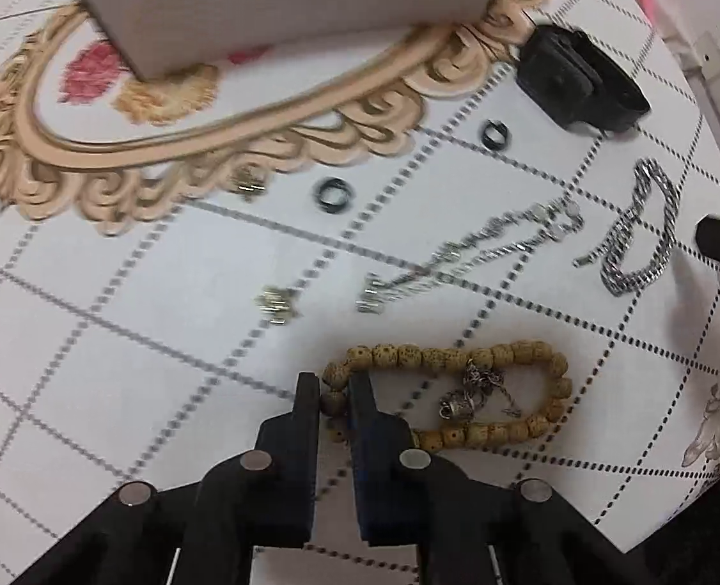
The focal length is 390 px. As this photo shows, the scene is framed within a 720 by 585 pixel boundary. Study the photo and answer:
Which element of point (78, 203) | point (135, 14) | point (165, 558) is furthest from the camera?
point (78, 203)

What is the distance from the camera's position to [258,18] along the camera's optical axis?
131 mm

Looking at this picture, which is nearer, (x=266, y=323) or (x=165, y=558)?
(x=165, y=558)

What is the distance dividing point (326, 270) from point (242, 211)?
39 millimetres

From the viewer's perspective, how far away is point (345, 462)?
13.1cm

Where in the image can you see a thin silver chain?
[474,250]

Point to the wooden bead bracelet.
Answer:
[461,355]

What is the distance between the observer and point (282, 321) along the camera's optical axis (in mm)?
136

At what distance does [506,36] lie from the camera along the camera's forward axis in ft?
0.524

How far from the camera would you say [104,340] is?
13.0 centimetres

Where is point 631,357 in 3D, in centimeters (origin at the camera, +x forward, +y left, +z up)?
(14.3, -12.2, -3.0)

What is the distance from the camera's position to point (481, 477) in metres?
0.133

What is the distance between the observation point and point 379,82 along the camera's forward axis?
0.494 feet

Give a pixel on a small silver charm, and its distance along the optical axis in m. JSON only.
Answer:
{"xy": [474, 390], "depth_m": 0.136}

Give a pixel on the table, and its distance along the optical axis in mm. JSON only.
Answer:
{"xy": [84, 358], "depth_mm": 128}

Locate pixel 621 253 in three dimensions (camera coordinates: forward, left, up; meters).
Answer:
(0.148, -0.119, 0.016)

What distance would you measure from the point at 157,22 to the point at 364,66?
0.091 metres

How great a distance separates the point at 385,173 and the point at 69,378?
0.154 m

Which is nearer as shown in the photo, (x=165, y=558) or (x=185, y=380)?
(x=165, y=558)

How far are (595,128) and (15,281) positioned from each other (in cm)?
28.7

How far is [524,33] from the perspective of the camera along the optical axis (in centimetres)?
16.1
